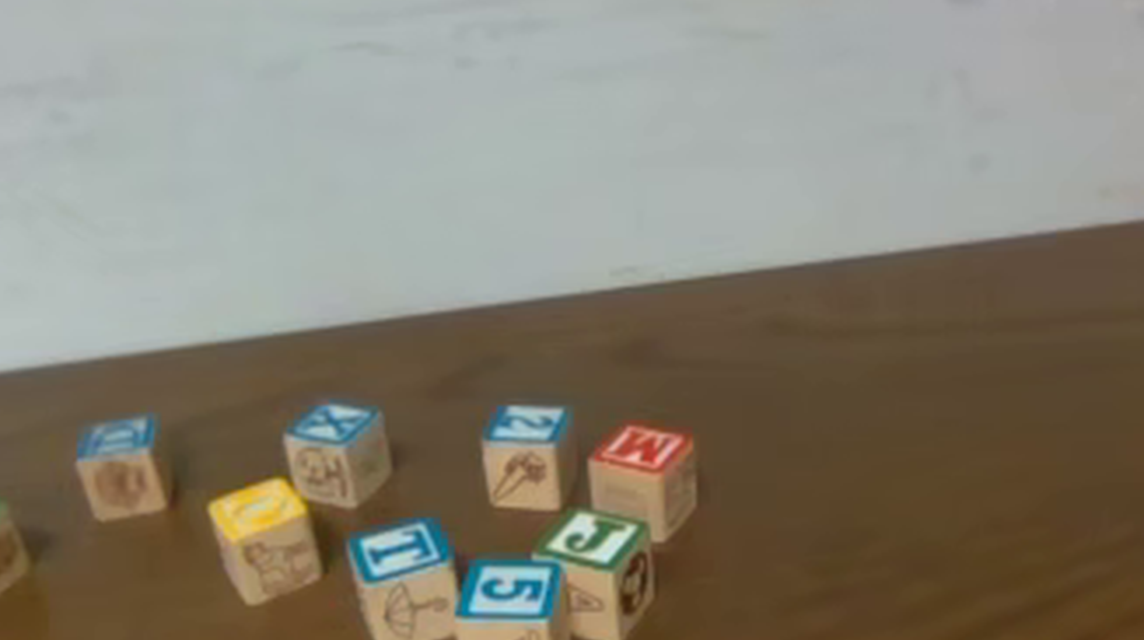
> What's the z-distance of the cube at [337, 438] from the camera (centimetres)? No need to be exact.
Around 44 centimetres.
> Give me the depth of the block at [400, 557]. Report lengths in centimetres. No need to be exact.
Around 37 centimetres.
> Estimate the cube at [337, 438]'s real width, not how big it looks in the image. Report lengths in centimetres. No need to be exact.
Around 4 centimetres.
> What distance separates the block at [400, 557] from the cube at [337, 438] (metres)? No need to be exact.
Around 0.09 metres.
